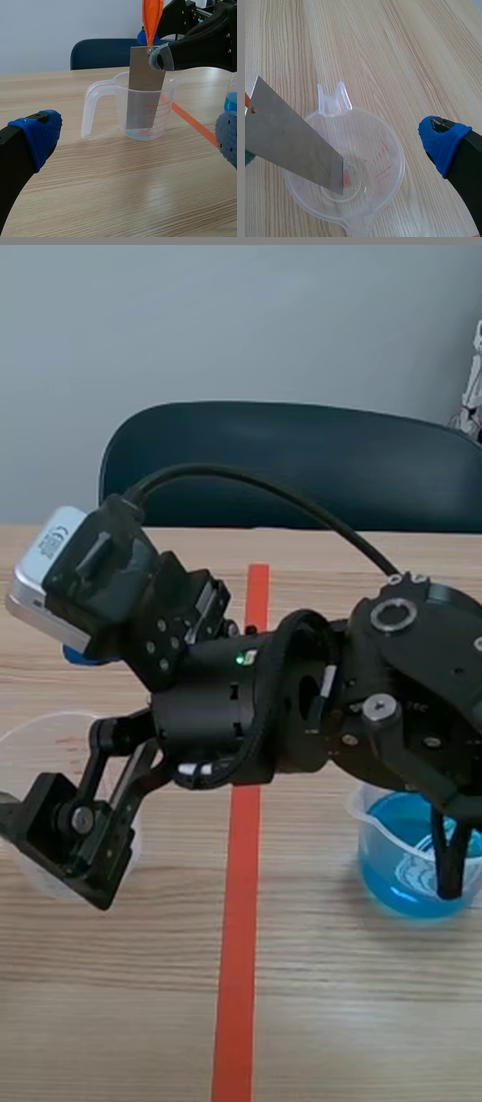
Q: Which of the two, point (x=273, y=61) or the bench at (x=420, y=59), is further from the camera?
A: bench at (x=420, y=59)
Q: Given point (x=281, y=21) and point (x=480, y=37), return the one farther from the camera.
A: point (x=480, y=37)
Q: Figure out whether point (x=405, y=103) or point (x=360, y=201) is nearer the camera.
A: point (x=360, y=201)
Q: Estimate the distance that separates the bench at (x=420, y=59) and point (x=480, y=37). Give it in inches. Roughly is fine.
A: 6
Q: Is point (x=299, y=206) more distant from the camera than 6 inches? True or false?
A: true
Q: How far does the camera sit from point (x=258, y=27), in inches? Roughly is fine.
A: 13
